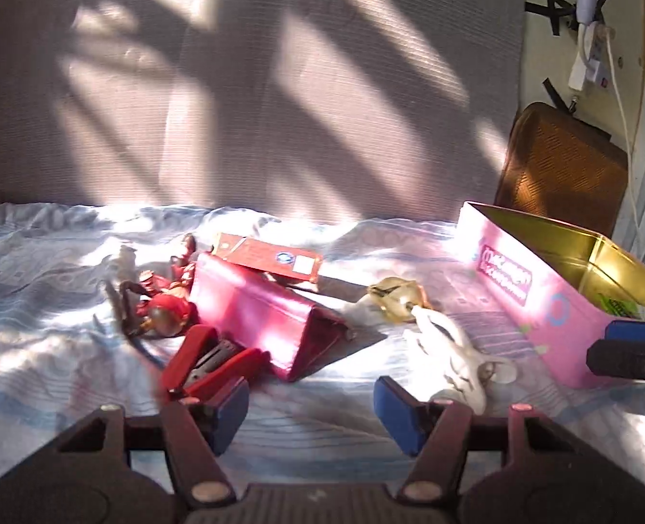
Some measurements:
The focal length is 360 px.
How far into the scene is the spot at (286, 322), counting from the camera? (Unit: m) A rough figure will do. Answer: about 0.21 m
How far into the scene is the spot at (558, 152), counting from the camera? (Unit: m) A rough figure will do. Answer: about 0.47 m
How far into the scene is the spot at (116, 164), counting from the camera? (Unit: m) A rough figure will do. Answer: about 0.40 m
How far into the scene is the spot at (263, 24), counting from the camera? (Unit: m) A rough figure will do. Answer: about 0.36 m
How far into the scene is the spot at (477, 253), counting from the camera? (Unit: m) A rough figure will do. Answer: about 0.41 m
